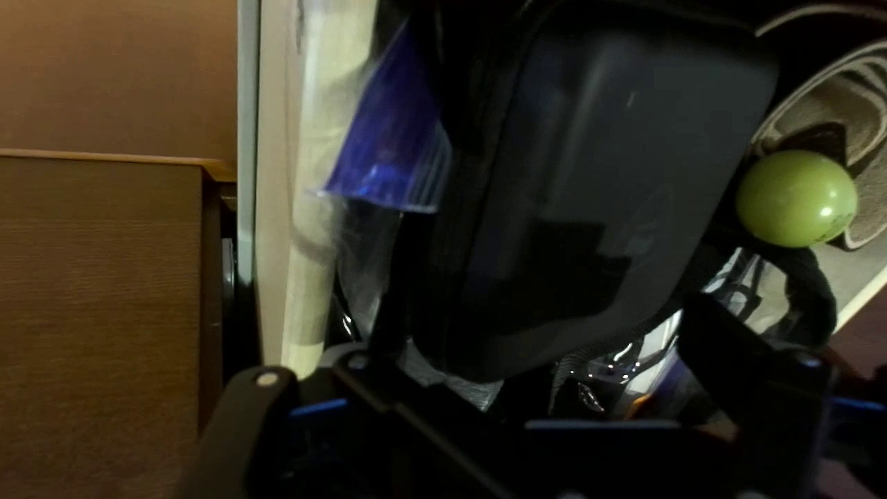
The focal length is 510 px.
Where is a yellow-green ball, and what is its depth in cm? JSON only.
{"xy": [795, 195], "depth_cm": 18.7}
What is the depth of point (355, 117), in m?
0.099
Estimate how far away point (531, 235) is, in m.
0.137
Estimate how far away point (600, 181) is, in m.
0.136
